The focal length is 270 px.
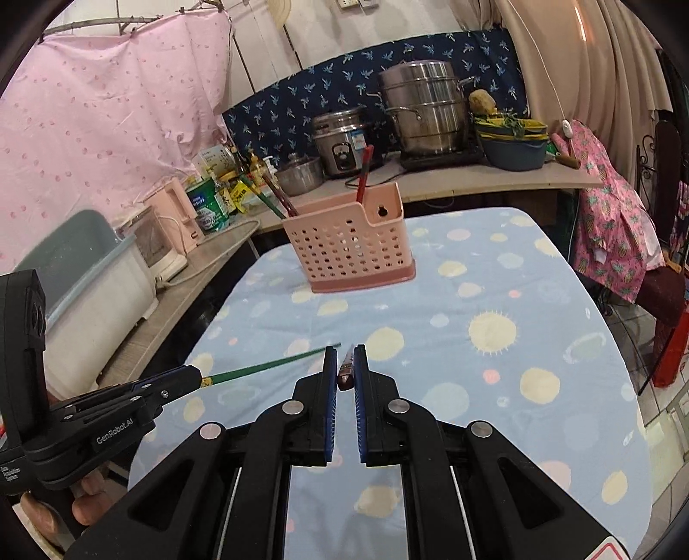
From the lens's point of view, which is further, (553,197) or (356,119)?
(356,119)

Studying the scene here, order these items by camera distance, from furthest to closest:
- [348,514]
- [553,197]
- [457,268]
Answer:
[553,197], [457,268], [348,514]

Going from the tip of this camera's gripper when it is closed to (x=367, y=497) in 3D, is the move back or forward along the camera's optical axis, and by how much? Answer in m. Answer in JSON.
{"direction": "forward", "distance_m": 0.060}

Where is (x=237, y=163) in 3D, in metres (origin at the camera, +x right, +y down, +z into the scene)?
(-0.514, -0.596, 1.084)

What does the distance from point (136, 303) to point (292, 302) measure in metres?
0.36

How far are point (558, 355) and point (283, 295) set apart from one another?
45.6 centimetres

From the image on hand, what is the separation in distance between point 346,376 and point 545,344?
0.26 metres

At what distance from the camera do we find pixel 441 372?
27.3cm

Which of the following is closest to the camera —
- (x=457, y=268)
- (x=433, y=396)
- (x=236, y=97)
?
(x=433, y=396)

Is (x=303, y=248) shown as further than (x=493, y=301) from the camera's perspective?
Yes

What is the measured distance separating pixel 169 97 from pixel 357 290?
1.19 meters

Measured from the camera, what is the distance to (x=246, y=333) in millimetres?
443

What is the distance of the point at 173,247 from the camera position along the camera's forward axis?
69.1 centimetres

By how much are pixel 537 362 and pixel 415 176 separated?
677mm

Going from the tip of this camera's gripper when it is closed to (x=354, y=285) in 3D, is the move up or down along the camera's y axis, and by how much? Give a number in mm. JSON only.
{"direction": "up", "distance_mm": 43}

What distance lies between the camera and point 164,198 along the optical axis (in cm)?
66.0

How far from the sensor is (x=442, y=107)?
2.071 feet

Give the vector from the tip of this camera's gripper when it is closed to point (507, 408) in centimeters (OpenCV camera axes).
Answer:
(15.8, 8.1, 8.0)

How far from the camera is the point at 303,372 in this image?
1.103ft

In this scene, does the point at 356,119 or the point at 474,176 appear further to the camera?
the point at 356,119

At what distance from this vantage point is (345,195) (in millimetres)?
414

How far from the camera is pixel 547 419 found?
7.08 inches

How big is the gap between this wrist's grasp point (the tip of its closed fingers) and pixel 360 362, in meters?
0.02

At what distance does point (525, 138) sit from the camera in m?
0.52

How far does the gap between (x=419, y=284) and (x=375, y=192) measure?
0.521ft

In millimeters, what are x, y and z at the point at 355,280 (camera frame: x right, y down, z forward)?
(15, -15, 440)

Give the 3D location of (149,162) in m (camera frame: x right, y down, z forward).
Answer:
(-0.731, -0.472, 0.706)
